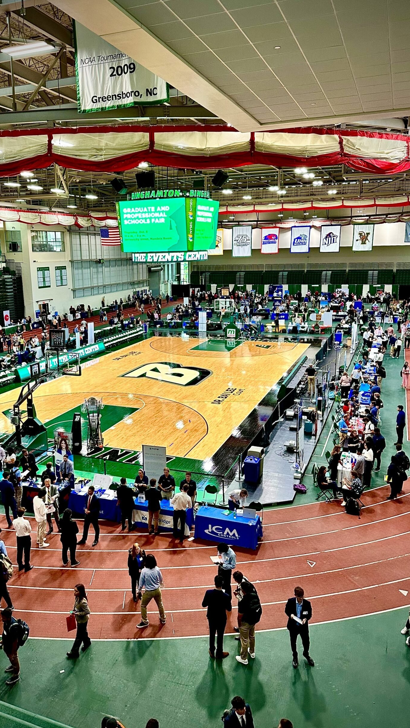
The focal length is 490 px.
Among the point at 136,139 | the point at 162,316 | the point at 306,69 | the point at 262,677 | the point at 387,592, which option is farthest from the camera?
the point at 162,316

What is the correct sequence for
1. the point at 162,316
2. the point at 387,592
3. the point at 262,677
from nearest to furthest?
1. the point at 262,677
2. the point at 387,592
3. the point at 162,316

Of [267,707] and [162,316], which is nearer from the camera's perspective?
[267,707]

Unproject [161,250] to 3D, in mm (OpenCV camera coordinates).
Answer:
(-1303, -3375, 14519)

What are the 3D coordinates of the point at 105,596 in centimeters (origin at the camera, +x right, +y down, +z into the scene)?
(-172, 404, 842)

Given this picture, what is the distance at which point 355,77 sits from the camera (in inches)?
215

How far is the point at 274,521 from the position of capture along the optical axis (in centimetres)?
1103

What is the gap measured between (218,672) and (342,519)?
5.36m

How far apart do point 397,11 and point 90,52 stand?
532 centimetres

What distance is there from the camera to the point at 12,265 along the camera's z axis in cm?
3579

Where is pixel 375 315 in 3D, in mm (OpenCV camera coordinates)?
(12659, -3572, 36012)

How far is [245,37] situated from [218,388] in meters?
18.4

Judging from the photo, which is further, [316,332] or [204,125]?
[316,332]

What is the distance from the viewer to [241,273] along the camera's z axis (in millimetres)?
54666

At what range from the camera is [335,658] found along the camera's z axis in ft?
22.6

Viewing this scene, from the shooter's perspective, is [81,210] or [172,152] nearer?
[172,152]

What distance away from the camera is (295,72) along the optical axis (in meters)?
5.33

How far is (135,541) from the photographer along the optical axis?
10404 millimetres

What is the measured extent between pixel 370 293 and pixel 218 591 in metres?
45.7

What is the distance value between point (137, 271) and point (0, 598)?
47.2m

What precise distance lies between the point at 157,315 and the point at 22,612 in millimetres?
33238

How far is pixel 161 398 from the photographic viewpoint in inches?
830

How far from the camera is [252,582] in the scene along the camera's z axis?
28.7 feet
